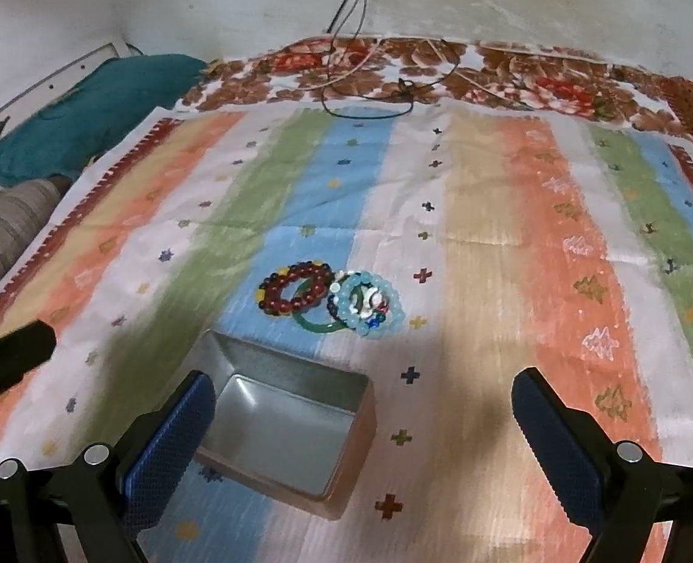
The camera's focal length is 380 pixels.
Q: Along the viewing direction, how far away is the point at (464,87)?
A: Roughly 723 millimeters from the viewpoint.
Q: From where this photo was taken, how far away is the point at (273,436)?
A: Approximately 285 millimeters.
Q: Seen from the camera, which is farther off, the point at (221,412) or the point at (468,73)?
A: The point at (468,73) is more distant.
Q: What is the depth separation between the point at (275,497) and the point at (626,317), the farther of the two?
A: The gap is 79 millimeters.
Q: Where along the depth axis is the point at (275,411), counting from the camera?
A: The depth is 300 millimeters.
